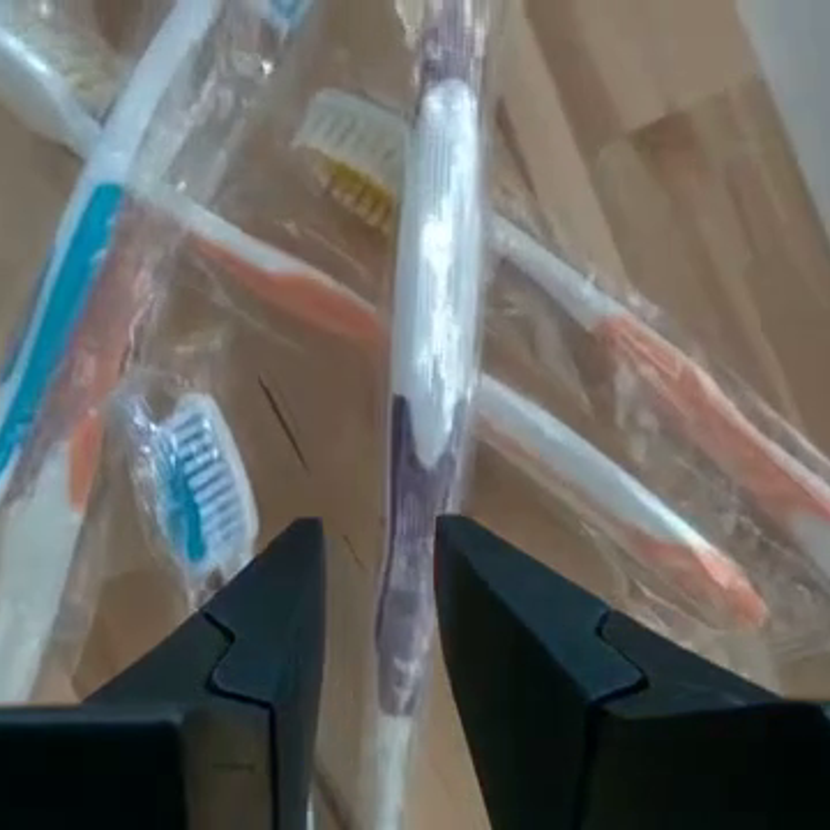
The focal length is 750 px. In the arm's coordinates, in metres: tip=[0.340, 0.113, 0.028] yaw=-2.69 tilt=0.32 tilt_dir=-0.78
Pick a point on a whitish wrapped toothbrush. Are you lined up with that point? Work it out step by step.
Whitish wrapped toothbrush: at (432, 346)
Spot straight below the gripper: (392, 517)
Error right in the picture: about 0.006 m
Error up in the picture: about 0.028 m
Picture right, in the arm's axes = (cos(yaw), sin(yaw)) = (cos(-2.69), sin(-2.69)) = (-0.900, -0.436)
Picture up, in the arm's axes = (-sin(yaw), cos(yaw)) = (0.436, -0.900)
Move = error right * picture right + error up * picture up = 0.006 * (-0.900, -0.436) + 0.028 * (0.436, -0.900) = (0.007, -0.028) m
Target = tip + move = (0.340, 0.113) + (0.007, -0.028) = (0.347, 0.085) m
Distance to move = sqrt(0.007^2 + (-0.028)^2) = 0.029 m
Lined up (within 0.02 m)? 0.029 >= 0.02, so no
